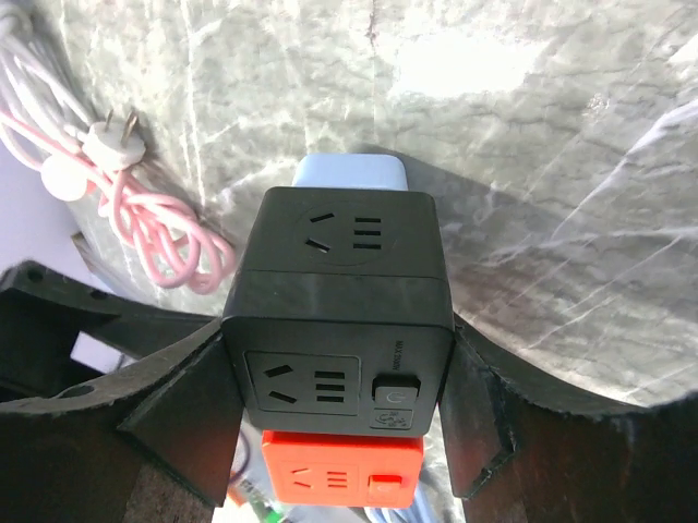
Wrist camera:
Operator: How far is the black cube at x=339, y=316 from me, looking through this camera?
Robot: 0.107 m
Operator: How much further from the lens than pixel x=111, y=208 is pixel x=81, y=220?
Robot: 0.271 m
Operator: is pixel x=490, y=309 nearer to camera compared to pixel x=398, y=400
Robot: No
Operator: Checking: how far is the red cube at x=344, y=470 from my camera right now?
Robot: 0.160 m
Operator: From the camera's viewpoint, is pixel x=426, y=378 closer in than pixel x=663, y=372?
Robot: Yes
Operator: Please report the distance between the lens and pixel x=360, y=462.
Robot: 0.156 m
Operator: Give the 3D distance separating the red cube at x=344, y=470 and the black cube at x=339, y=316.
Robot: 0.084 m
